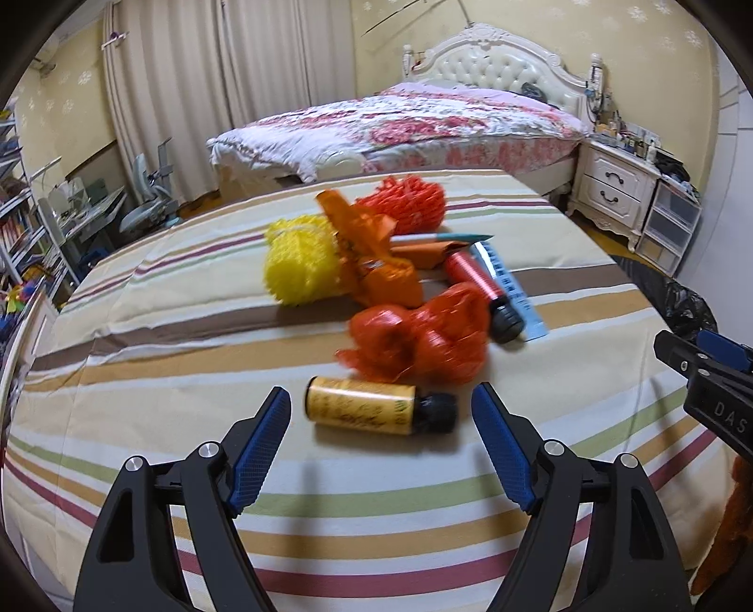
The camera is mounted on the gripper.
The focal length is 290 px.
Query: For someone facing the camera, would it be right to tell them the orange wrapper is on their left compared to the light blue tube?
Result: no
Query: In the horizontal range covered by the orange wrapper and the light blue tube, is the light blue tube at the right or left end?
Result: right
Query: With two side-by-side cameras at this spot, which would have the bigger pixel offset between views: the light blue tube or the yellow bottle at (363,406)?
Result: the yellow bottle
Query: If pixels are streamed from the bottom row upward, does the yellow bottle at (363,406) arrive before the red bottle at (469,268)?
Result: yes
